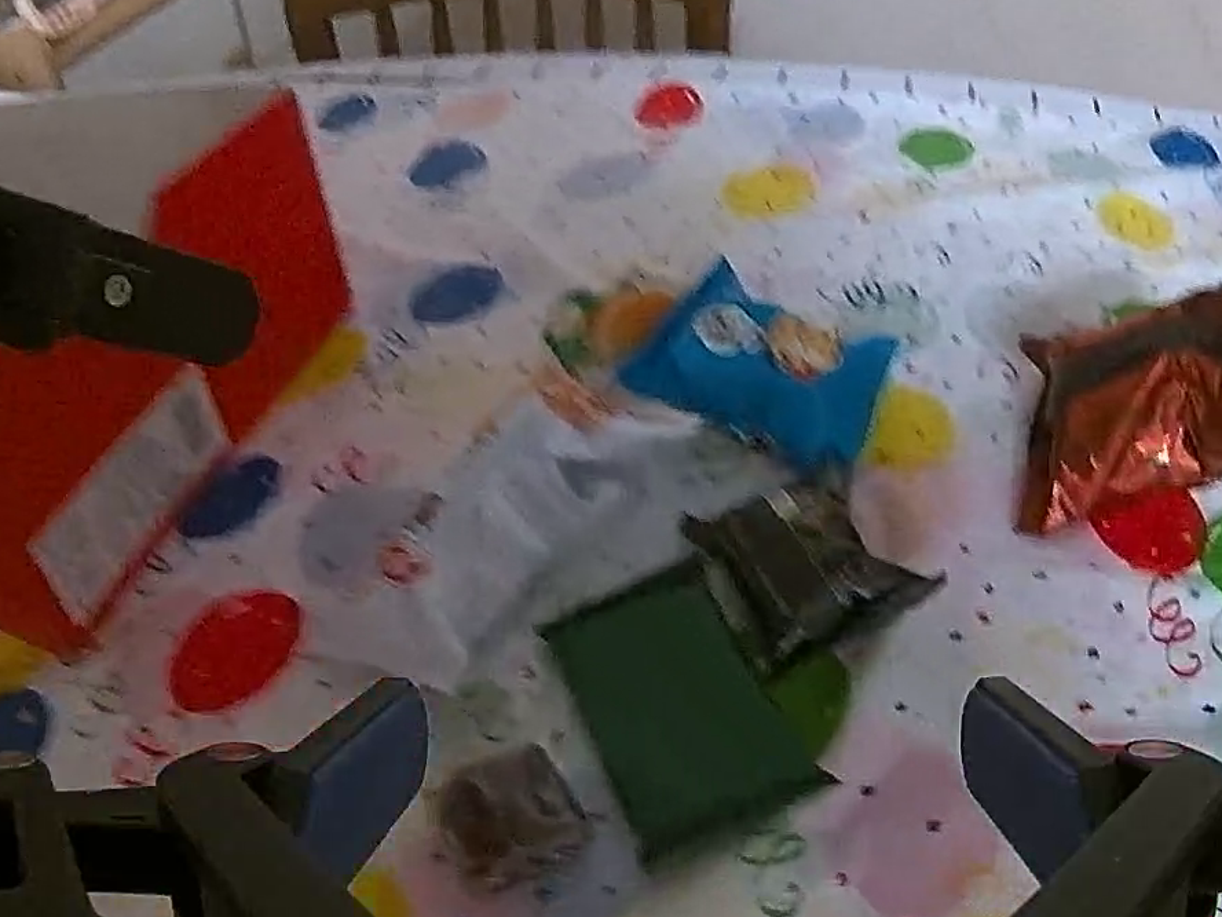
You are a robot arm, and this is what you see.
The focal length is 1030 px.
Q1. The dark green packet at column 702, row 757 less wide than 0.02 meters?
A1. No

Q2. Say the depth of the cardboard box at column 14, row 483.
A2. 0.257 meters

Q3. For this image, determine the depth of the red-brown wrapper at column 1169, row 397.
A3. 0.286 meters

